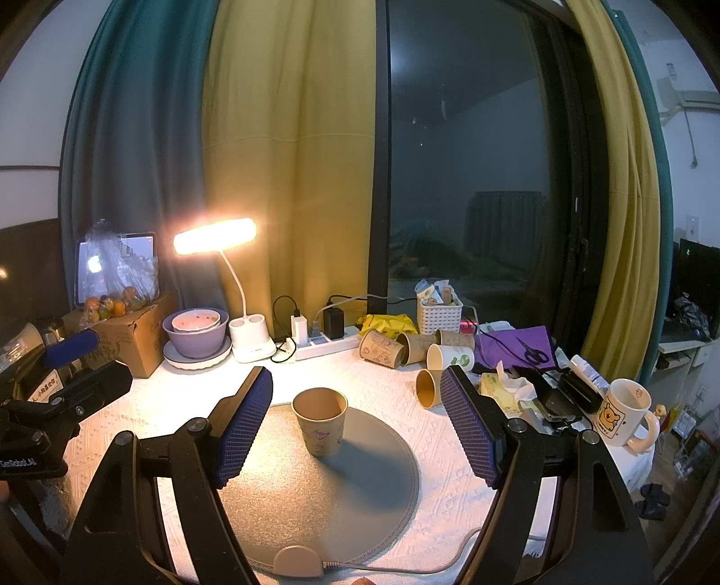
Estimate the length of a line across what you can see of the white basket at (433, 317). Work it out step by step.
True size ≈ 10.6 cm
Edges: (417, 317), (461, 319)
Size in the image = √((461 − 417)² + (319 − 317)²) = 44 px
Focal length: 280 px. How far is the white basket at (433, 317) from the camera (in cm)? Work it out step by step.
Distance from the camera = focal length × true size ÷ size in the image = 280 × 10.6 ÷ 44 = 67.5 cm
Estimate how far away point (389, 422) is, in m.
0.418
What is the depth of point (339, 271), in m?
0.644
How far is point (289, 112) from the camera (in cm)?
52.3
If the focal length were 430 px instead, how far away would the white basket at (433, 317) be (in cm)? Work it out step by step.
Distance from the camera = focal length × true size ÷ size in the image = 430 × 10.6 ÷ 44 = 103.6 cm
